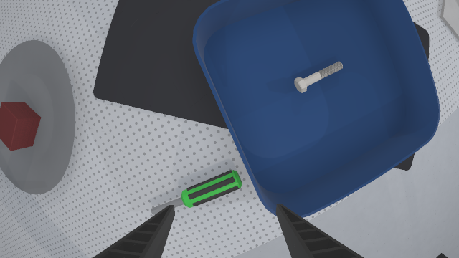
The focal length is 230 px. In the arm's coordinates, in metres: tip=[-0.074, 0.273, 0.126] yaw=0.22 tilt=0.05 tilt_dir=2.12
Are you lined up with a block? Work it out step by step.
Block: pixel (18, 125)
Where the gripper would land: (226, 165)
Error right in the image: about -0.275 m
Error up in the image: about 0.053 m
Image right, in the arm's axes = (cos(yaw), sin(yaw)) = (cos(0.22), sin(0.22)) = (0.976, 0.218)
Image up, in the arm's axes = (-sin(yaw), cos(yaw)) = (-0.218, 0.976)
Move = error right * image right + error up * image up = -0.275 * (0.976, 0.218) + 0.053 * (-0.218, 0.976) = (-0.280, -0.008) m
Target = tip + move = (-0.074, 0.273) + (-0.280, -0.008) = (-0.354, 0.265) m
Length of the move = sqrt((-0.280)^2 + (-0.008)^2) = 0.280 m
Lined up (within 0.02 m)? 0.280 >= 0.02, so no
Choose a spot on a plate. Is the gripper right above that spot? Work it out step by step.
Plate: pixel (54, 105)
Where the gripper would land: (226, 165)
Error right in the image: about -0.238 m
Error up in the image: about 0.077 m
Image right, in the arm's axes = (cos(yaw), sin(yaw)) = (cos(0.22), sin(0.22)) = (0.976, 0.218)
Image up, in the arm's axes = (-sin(yaw), cos(yaw)) = (-0.218, 0.976)
Move = error right * image right + error up * image up = -0.238 * (0.976, 0.218) + 0.077 * (-0.218, 0.976) = (-0.249, 0.023) m
Target = tip + move = (-0.074, 0.273) + (-0.249, 0.023) = (-0.323, 0.296) m
Length of the move = sqrt((-0.249)^2 + 0.023^2) = 0.250 m
Lined up (within 0.02 m)? 0.250 >= 0.02, so no
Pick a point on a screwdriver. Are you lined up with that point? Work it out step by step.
Screwdriver: pixel (205, 190)
Where the gripper would land: (226, 165)
Error right in the image: about -0.022 m
Error up in the image: about -0.023 m
Image right, in the arm's axes = (cos(yaw), sin(yaw)) = (cos(0.22), sin(0.22)) = (0.976, 0.218)
Image up, in the arm's axes = (-sin(yaw), cos(yaw)) = (-0.218, 0.976)
Move = error right * image right + error up * image up = -0.022 * (0.976, 0.218) + (-0.023) * (-0.218, 0.976) = (-0.016, -0.027) m
Target = tip + move = (-0.074, 0.273) + (-0.016, -0.027) = (-0.090, 0.246) m
Length of the move = sqrt((-0.016)^2 + (-0.027)^2) = 0.031 m
Lined up (within 0.02 m)? 0.031 >= 0.02, so no
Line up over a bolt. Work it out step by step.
Bolt: pixel (316, 76)
Where the gripper would land: (226, 165)
Error right in the image: about 0.101 m
Error up in the image: about 0.104 m
Image right, in the arm's axes = (cos(yaw), sin(yaw)) = (cos(0.22), sin(0.22)) = (0.976, 0.218)
Image up, in the arm's axes = (-sin(yaw), cos(yaw)) = (-0.218, 0.976)
Move = error right * image right + error up * image up = 0.101 * (0.976, 0.218) + 0.104 * (-0.218, 0.976) = (0.076, 0.124) m
Target = tip + move = (-0.074, 0.273) + (0.076, 0.124) = (0.002, 0.397) m
Length of the move = sqrt(0.076^2 + 0.124^2) = 0.145 m
Lined up to begin with (within 0.02 m)? 0.145 >= 0.02, so no
